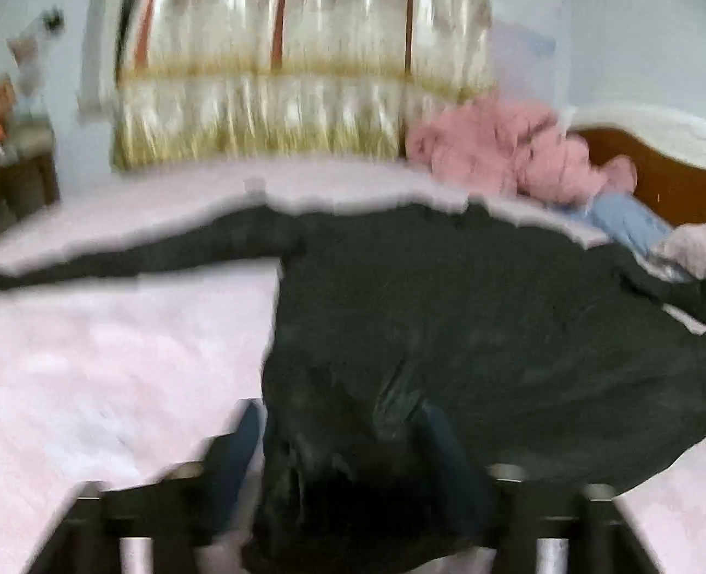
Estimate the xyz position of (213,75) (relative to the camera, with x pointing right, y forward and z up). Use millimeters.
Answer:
(-507, 1006, 811)

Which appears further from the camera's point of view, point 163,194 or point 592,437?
point 163,194

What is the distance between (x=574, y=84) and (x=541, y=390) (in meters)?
1.823

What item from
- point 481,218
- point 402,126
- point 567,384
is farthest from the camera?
point 402,126

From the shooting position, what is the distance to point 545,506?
5.8 cm

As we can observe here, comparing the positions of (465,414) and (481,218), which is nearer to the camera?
(465,414)

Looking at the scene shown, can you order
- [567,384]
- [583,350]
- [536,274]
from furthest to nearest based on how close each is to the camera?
[536,274] > [583,350] > [567,384]

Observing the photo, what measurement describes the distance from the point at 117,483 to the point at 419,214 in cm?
54.7

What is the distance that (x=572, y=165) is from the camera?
851mm

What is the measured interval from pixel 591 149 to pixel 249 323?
161.6 cm

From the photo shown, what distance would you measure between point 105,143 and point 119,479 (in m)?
1.529

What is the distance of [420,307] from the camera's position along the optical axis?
10.97 inches

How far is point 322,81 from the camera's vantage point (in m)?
1.123

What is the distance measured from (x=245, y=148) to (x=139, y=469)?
1.287 metres

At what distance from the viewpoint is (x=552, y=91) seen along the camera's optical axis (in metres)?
1.280

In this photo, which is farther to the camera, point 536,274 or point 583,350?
point 536,274

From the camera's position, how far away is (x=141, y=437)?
155 millimetres

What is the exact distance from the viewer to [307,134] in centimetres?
123.2

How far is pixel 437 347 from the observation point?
9.12 inches

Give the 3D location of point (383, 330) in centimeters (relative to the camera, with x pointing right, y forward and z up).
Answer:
(2.2, 24.1, -3.1)

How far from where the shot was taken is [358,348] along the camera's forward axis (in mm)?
225

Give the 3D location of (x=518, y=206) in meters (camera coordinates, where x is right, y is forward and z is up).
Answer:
(0.483, 0.881, 0.245)

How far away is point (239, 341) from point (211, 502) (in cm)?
19.2
